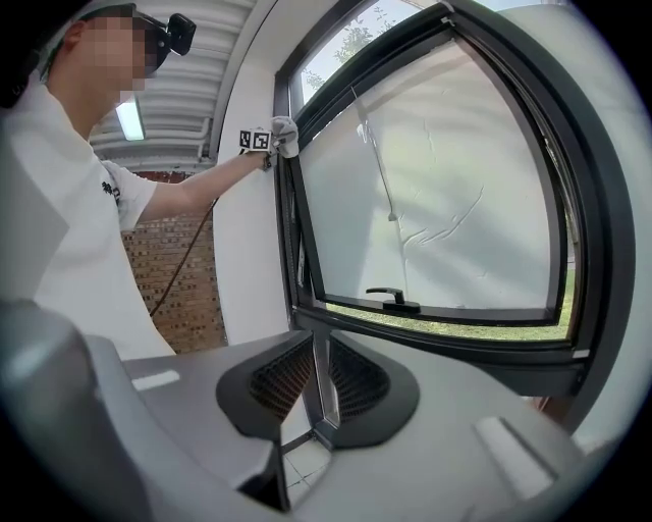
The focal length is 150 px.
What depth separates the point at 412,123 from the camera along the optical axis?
0.944 feet

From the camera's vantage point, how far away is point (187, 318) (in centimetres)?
118.5

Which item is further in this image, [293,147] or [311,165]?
[311,165]

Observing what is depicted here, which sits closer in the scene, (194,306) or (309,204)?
(309,204)

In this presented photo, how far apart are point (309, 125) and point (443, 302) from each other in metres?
0.720

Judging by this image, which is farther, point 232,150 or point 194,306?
point 194,306

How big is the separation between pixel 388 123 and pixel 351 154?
0.490 ft

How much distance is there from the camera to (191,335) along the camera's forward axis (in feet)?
3.846

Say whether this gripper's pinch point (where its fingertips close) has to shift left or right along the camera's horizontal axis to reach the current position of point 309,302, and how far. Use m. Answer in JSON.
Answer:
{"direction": "left", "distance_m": 0.065}

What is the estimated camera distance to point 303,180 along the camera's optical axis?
0.656 m

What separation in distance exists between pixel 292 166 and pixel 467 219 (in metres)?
0.672

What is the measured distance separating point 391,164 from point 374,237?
21.3 cm

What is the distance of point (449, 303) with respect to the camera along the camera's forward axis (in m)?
0.311

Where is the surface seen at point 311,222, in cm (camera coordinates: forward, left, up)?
(66.4, 6.4, 15.1)

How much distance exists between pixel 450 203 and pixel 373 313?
1.169 feet

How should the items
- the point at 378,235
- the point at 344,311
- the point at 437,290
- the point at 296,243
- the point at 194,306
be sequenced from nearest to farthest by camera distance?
1. the point at 437,290
2. the point at 378,235
3. the point at 344,311
4. the point at 296,243
5. the point at 194,306

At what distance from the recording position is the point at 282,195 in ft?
2.026

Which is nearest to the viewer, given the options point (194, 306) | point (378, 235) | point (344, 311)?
point (378, 235)

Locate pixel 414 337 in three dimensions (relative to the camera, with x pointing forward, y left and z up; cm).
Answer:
(25.5, -17.2, -15.8)

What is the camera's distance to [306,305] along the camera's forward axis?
58.5 centimetres

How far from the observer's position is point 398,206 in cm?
37.7

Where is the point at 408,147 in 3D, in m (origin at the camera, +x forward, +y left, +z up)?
(0.317, -0.211, 0.281)

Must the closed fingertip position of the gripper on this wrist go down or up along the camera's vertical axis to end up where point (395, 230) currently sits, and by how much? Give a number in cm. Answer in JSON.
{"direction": "up", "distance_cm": 12.5}

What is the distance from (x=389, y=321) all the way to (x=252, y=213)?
62.6 cm

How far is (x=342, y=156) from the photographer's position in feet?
1.554

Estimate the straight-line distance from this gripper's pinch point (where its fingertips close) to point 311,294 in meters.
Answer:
0.570

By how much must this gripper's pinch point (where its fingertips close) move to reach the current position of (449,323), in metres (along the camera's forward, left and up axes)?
(0.163, -0.281, -0.094)
